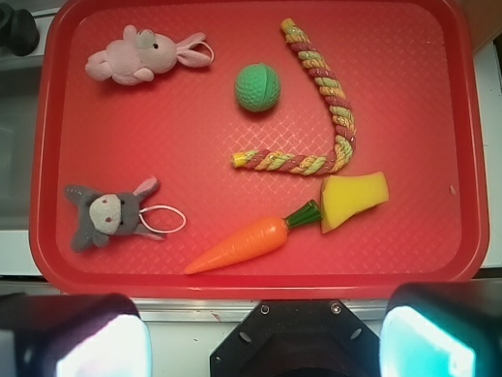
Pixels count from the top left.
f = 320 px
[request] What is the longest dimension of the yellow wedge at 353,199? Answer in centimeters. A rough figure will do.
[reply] about 6 cm
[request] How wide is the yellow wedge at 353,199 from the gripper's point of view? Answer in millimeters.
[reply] about 37 mm
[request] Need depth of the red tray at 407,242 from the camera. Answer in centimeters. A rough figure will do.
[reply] about 29 cm
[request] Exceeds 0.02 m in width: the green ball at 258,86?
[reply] yes
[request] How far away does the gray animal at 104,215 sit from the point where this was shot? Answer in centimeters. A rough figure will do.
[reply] about 26 cm
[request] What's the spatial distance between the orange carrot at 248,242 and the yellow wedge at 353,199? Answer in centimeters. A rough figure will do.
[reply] about 10 cm
